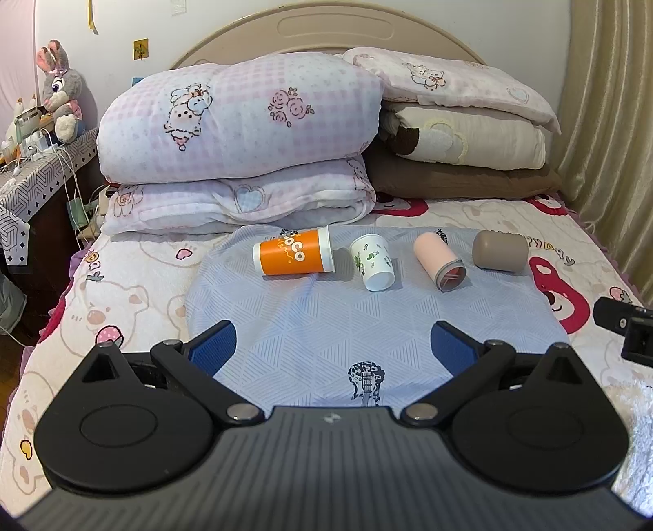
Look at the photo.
<question>Locate the orange cup with one point. Write "null" for anything that's not in the picture.</question>
<answer>293,256</answer>
<question>Range to the point at 297,230? Answer in a sentence.</question>
<answer>I'd say 62.8cm.</answer>
<question>Please report the distance between the lens and the point at 450,124. Tell me briefly.</question>
<answer>Somewhere near 66.7cm.</answer>
<question>Locate a pink cup and estimate the distance from the camera (cm). Write "null" for anything that's not in the picture.</question>
<answer>439,260, 50.2cm</answer>
<question>Locate a pale blue cloth and estimate the distance from the camera (cm). Write "null" for anything that's not in the picture.</question>
<answer>327,323, 46.5cm</answer>
